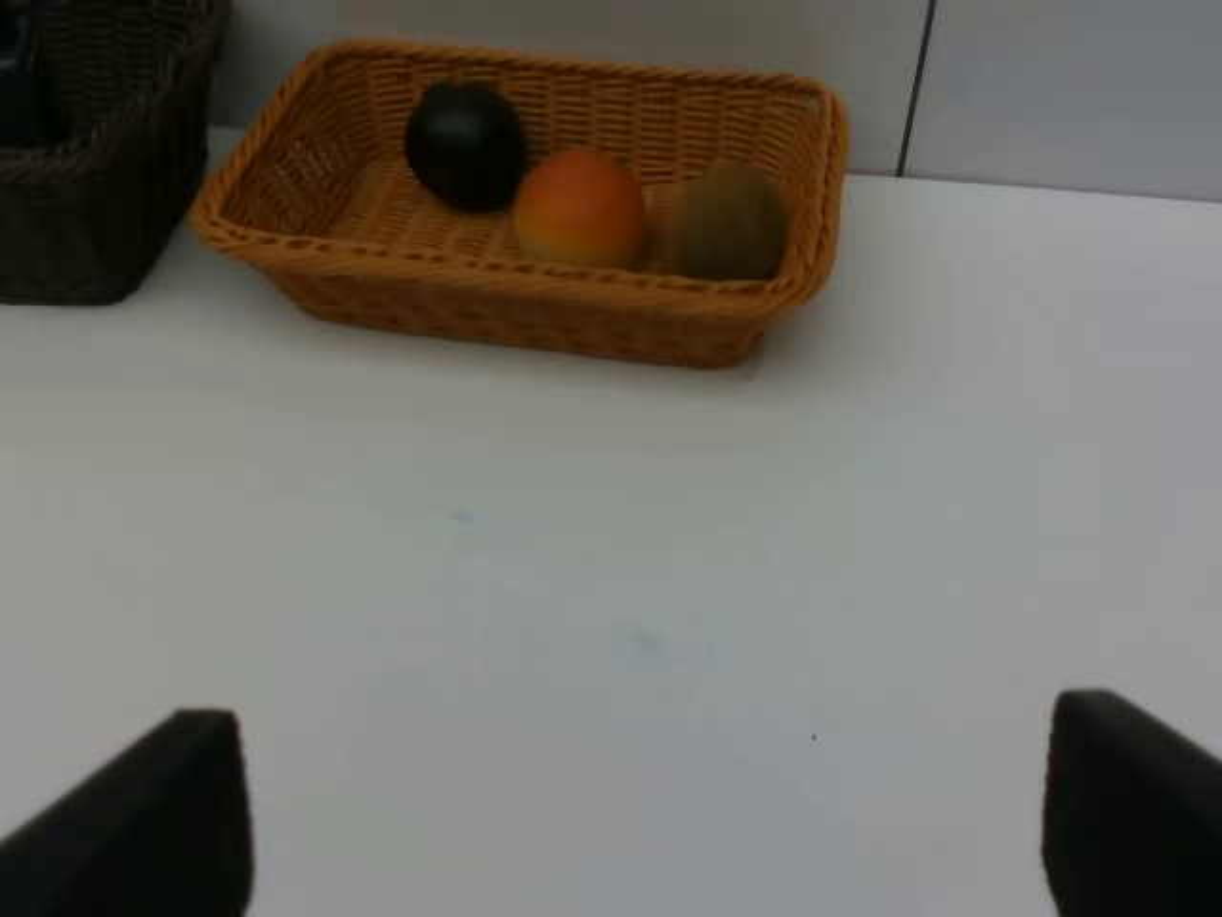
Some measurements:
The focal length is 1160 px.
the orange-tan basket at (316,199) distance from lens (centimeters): 61.9
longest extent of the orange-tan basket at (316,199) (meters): 0.292
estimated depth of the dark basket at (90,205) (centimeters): 54.2
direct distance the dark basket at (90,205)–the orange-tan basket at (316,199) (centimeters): 11.6
